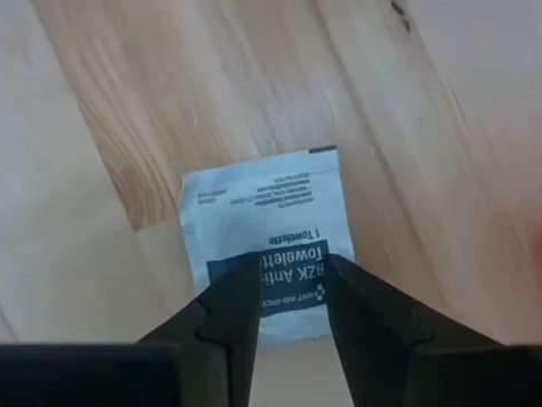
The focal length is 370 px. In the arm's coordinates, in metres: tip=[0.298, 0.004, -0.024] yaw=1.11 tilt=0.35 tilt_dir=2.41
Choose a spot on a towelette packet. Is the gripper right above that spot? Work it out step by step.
Towelette packet: at (258, 215)
Going straight down, the gripper lands at: (293, 267)
Error right in the picture ~ -0.011 m
Error up in the picture ~ 0.016 m
Picture right, in the arm's axes = (cos(yaw), sin(yaw)) = (cos(1.11), sin(1.11)) = (0.445, 0.896)
Picture up, in the arm's axes = (-sin(yaw), cos(yaw)) = (-0.896, 0.445)
Move = error right * picture right + error up * picture up = -0.011 * (0.445, 0.896) + 0.016 * (-0.896, 0.445) = (-0.019, -0.003) m
New position = tip + move = (0.298, 0.004) + (-0.019, -0.003) = (0.279, 0.001) m
Length of the move = sqrt((-0.019)**2 + (-0.003)**2) = 0.019 m
Lined up (within 0.02 m)? 0.019 < 0.02, so yes
